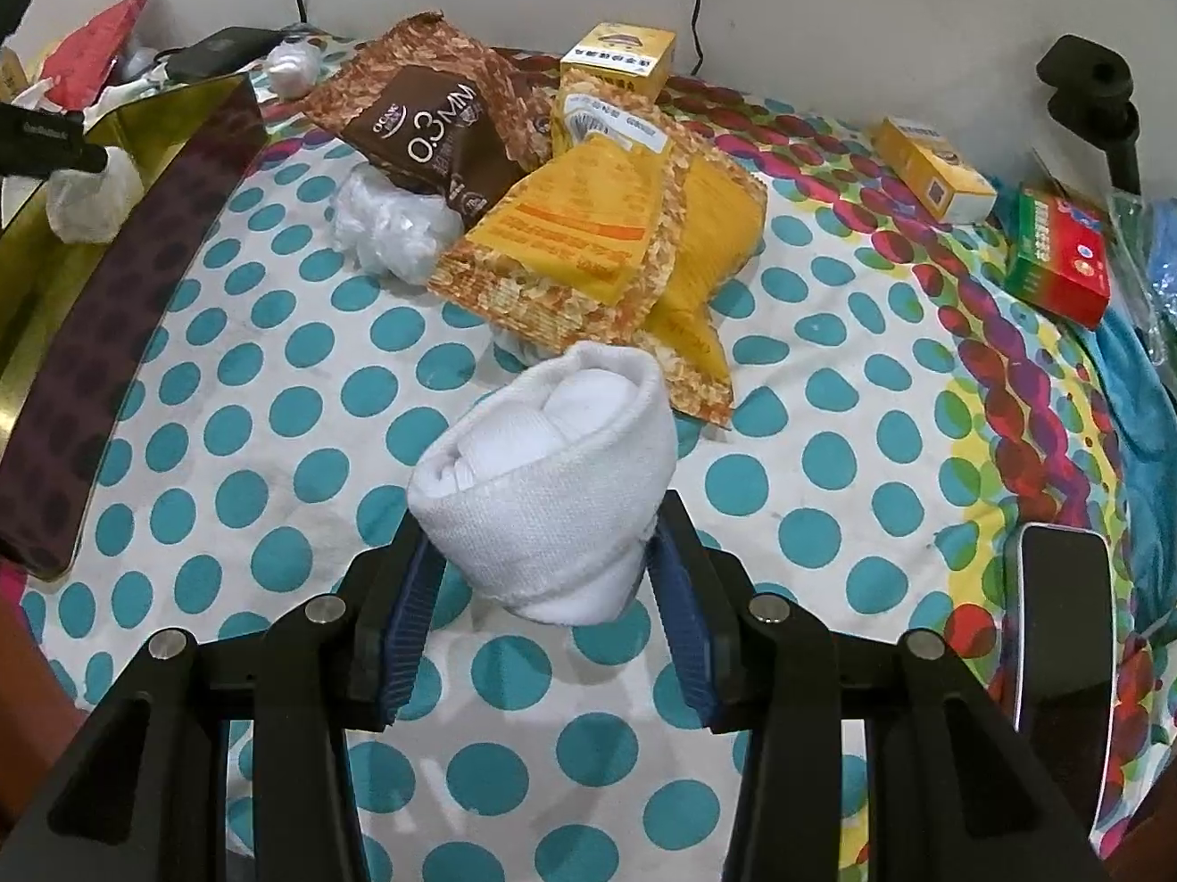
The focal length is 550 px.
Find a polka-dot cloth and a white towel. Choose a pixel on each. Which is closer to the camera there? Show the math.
Polka-dot cloth: pixel (543, 774), depth ~ 12.9 cm
White towel: pixel (543, 492), depth ~ 9.2 cm
Depths: 9.2 < 12.9
Closer: white towel
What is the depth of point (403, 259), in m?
0.22
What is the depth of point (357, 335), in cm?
22.8
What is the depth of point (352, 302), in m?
0.24
